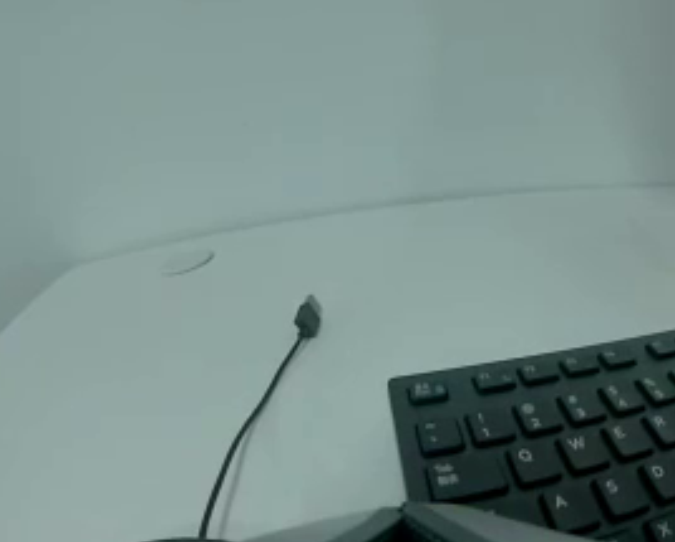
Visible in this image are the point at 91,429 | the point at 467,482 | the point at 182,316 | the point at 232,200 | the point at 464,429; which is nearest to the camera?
the point at 467,482

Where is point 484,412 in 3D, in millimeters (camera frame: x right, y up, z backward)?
(53, -52, -126)

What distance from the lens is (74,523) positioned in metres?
0.14

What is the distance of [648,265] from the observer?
0.794 ft

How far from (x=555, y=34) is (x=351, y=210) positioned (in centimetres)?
32.7

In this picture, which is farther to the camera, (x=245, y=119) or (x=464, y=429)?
(x=245, y=119)

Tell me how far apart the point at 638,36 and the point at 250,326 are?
56.7 cm

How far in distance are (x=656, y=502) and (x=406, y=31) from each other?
0.45 meters

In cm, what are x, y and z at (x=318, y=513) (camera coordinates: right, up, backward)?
(-1.0, -9.3, -13.0)

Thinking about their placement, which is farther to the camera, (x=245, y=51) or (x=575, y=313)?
(x=245, y=51)

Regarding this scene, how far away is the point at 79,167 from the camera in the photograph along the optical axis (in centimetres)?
42.7

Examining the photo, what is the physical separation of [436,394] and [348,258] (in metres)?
0.21

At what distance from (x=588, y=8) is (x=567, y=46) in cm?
5.7

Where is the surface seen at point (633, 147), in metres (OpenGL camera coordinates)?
(0.395, 0.183, -0.419)

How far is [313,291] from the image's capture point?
29.2cm

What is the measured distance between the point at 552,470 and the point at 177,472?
0.16 m

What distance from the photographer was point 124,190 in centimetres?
44.3

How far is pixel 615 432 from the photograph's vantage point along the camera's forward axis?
104 millimetres

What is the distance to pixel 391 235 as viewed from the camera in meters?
0.36

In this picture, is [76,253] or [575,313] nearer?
[575,313]

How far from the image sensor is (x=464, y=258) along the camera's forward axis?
300 mm

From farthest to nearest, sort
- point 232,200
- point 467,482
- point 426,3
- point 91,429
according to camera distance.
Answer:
point 232,200 → point 426,3 → point 91,429 → point 467,482

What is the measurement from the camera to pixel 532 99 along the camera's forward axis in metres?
0.41
